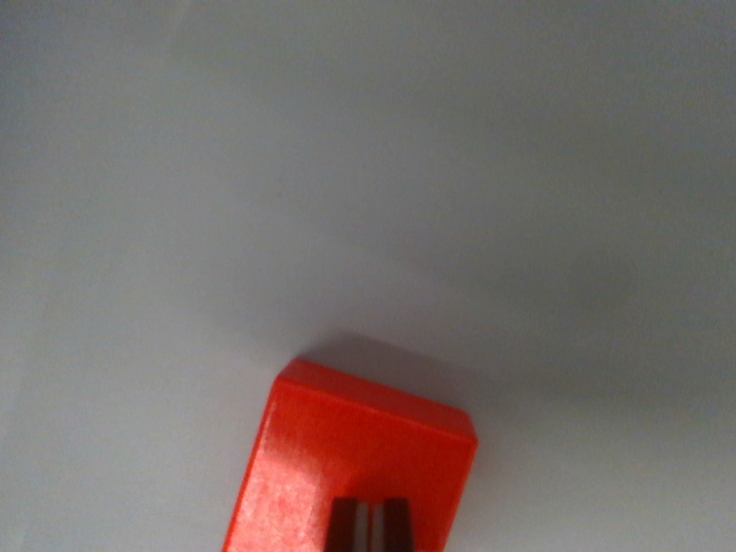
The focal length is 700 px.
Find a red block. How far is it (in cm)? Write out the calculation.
Location: (340, 434)
Opposite edges: (252, 452), (454, 514)
Size in the image = √((454 − 252)² + (514 − 452)²) = 211 px
True size ≈ 4.4 cm
Depth = focal length × true size / size in the image = 700 × 4.4 / 211 = 14.6 cm
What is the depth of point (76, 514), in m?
0.172
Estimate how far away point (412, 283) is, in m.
0.163
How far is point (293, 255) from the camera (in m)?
0.164
